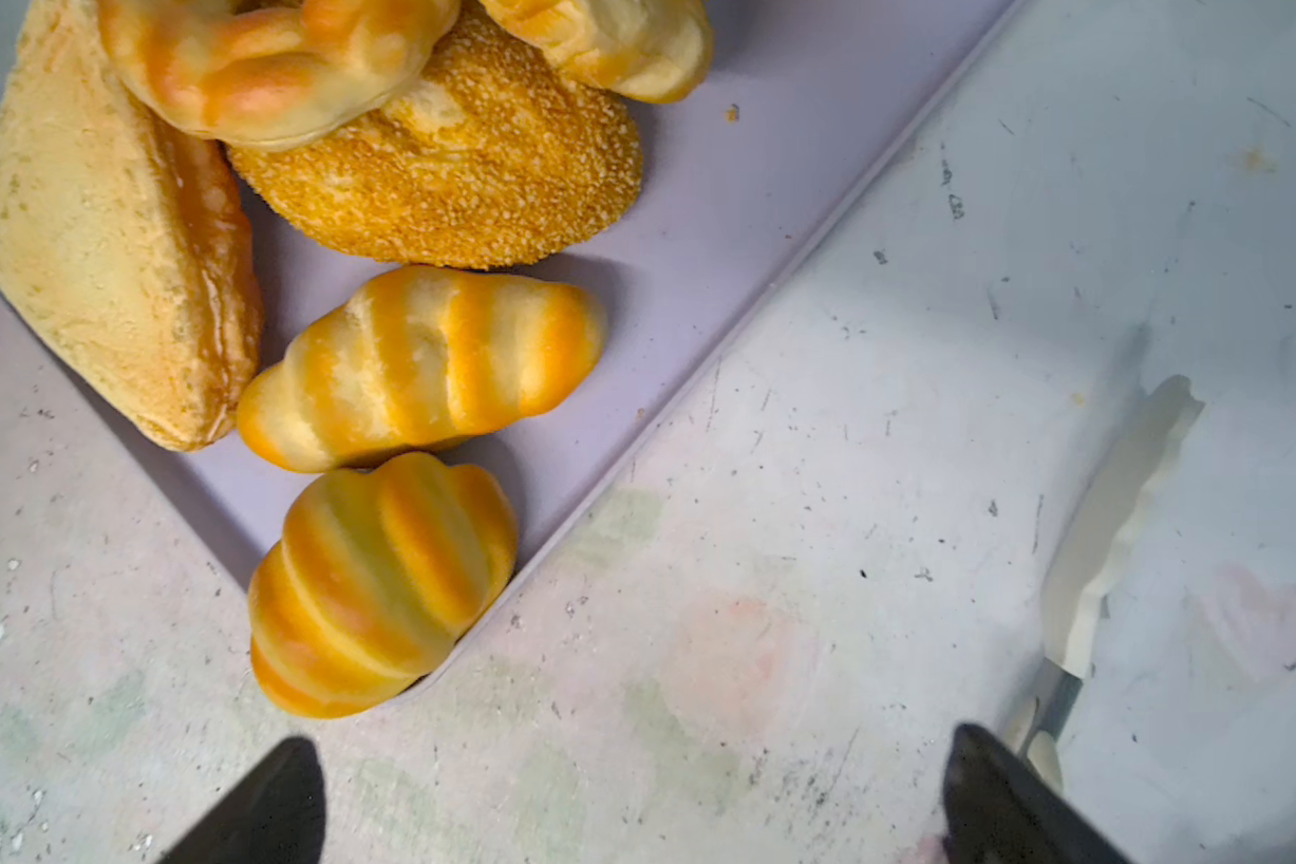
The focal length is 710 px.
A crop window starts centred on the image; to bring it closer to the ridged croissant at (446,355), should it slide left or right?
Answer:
left
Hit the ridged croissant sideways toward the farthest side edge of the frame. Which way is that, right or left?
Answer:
right
